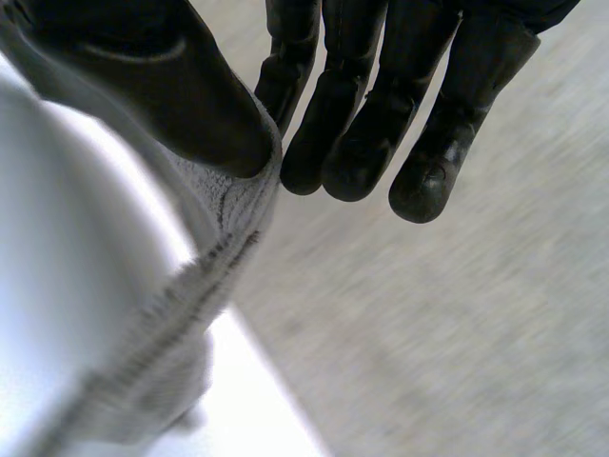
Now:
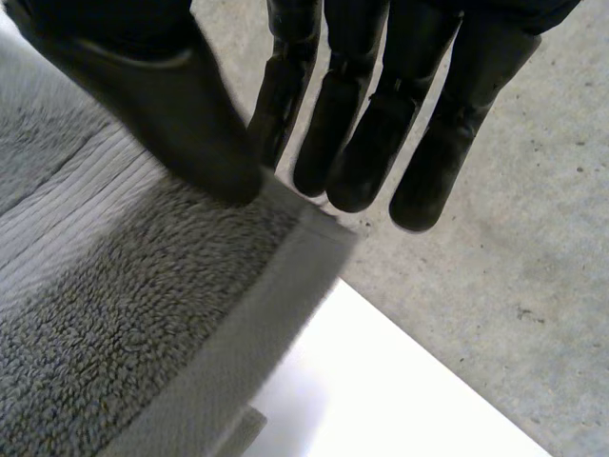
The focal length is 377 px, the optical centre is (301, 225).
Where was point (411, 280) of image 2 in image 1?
[314, 382]
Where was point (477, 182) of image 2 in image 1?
[379, 322]
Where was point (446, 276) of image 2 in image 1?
[340, 387]
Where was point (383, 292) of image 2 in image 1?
[291, 385]
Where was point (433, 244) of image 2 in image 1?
[336, 359]
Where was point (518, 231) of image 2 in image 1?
[398, 369]
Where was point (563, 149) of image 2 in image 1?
[444, 317]
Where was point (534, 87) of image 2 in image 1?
[435, 263]
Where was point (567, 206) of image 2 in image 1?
[437, 361]
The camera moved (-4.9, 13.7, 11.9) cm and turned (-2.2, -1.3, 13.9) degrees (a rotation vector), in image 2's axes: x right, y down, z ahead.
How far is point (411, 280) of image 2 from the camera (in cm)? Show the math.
In image 1: (314, 382)
Lens distortion: small
With the camera's turn undone = (314, 382) rotated by (2.2, 1.3, -13.9) degrees = (357, 357)
Shift in y = 357 - 280 = 77 px
Pixels from centre = 357 - 225 = 132 px
Depth = (focal length · move down - pixels from centre · move ahead) / shift = (377 · 13.7 - 132 · 11.9) / 77 = (5164.9 - 1570.8) / 77 = 3594.1 / 77 = 46.7 cm
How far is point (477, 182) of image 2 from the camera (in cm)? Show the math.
In image 1: (379, 322)
Lens distortion: small
With the camera's turn undone = (379, 322) rotated by (2.2, 1.3, -13.9) degrees = (406, 285)
Shift in y = 285 - 182 = 103 px
Pixels from centre = 285 - 225 = 60 px
Depth = (focal length · move down - pixels from centre · move ahead) / shift = (377 · 13.7 - 60 · 11.9) / 103 = (5164.9 - 714) / 103 = 4450.9 / 103 = 43.2 cm
